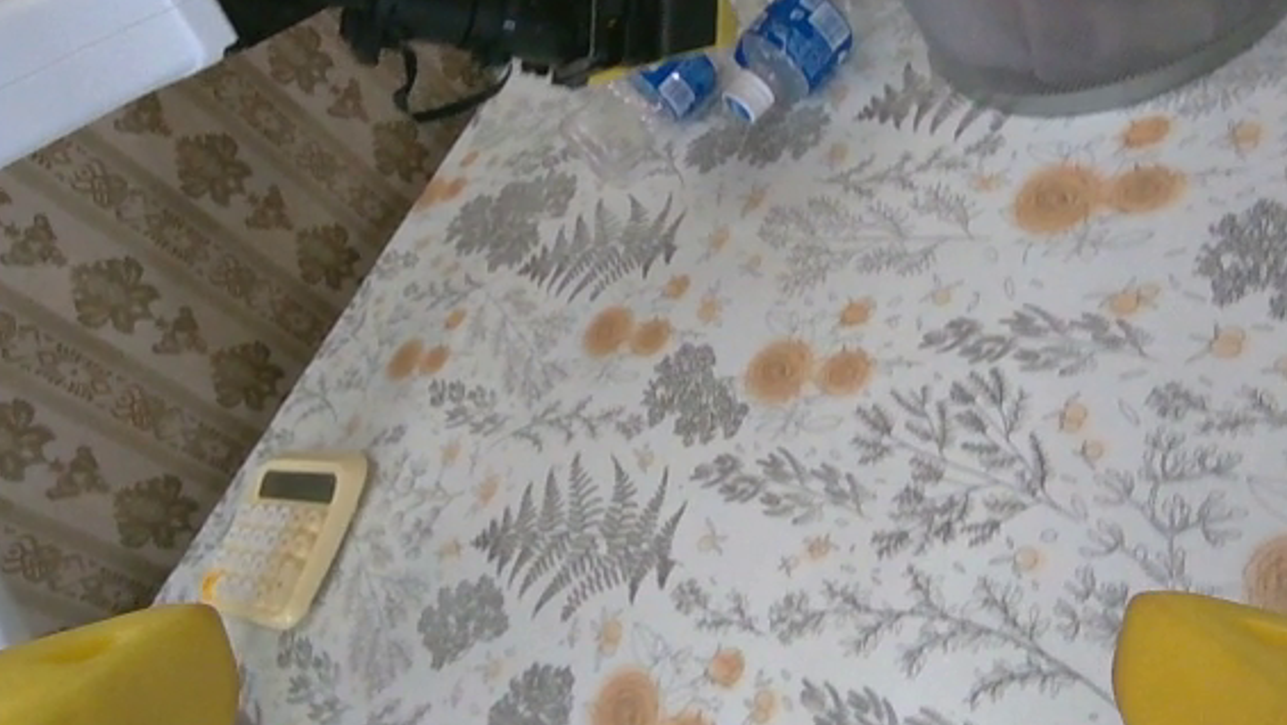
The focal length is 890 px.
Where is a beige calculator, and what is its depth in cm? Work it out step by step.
Position in the image: (281, 541)
Endpoints: (243, 616), (326, 451)
Span in the image = sqrt((326 - 243)^2 + (616 - 451)^2) = 185 px
Real span: about 12.5 cm
Distance from the camera = focal length * real span / span in the image = 890 * 12.5 / 185 = 60.1 cm
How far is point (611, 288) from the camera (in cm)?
63.2
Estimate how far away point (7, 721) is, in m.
0.07
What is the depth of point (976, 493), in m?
0.40
